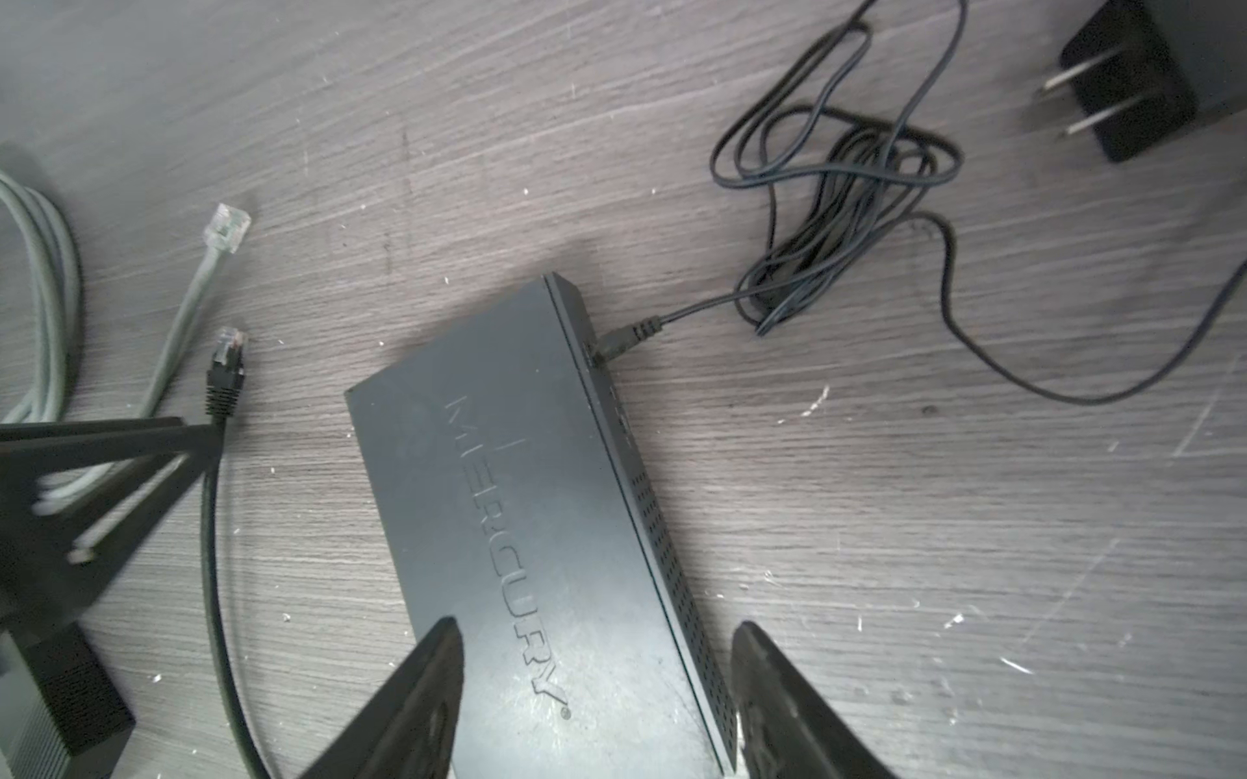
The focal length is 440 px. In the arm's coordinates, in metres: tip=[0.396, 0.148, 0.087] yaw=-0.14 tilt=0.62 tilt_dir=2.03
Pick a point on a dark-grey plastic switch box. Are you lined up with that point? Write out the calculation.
Dark-grey plastic switch box: at (521, 517)
Spot straight below the gripper: (650, 567)
Gap right in the picture ≈ -0.045 m
Gap up in the picture ≈ 0.012 m
Picture right, in the arm's axes = (cos(yaw), sin(yaw)) = (cos(-0.14), sin(-0.14)) = (0.990, -0.140)
Picture up, in the arm's axes = (-sin(yaw), cos(yaw)) = (0.140, 0.990)
Move = gap right × picture right + gap up × picture up = -0.045 × (0.990, -0.140) + 0.012 × (0.140, 0.990) = (-0.043, 0.018) m
Target = tip + move = (0.396, 0.148) + (-0.043, 0.018) = (0.353, 0.166) m
Length of the move = √((-0.043)² + 0.018²) = 0.047 m
Lined up (within 0.02 m)? 0.047 ≥ 0.02, so no
